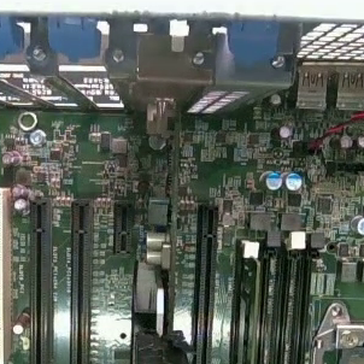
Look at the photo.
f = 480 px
<question>Find the distance between the green motherboard at pixel <332, 185> and the camera. I need it in millimetres.</question>
<answer>240mm.</answer>
<question>Guess how far pixel <88, 129> is from the lens. I need it in millimetres.</question>
<answer>229mm.</answer>
<question>Estimate how far from the lens pixel <193, 269> is. I need it in millimetres.</question>
<answer>235mm.</answer>
<question>Compared with pixel <41, 206>, is pixel <156, 59> farther from the camera?</question>
<answer>Nope.</answer>
<question>how much farther is pixel <62, 188> compared to pixel <94, 63>
I need it in millimetres.</question>
<answer>108mm.</answer>
<question>How far into the scene is pixel <83, 121>, counting from the camera? I need it in millimetres.</question>
<answer>229mm.</answer>
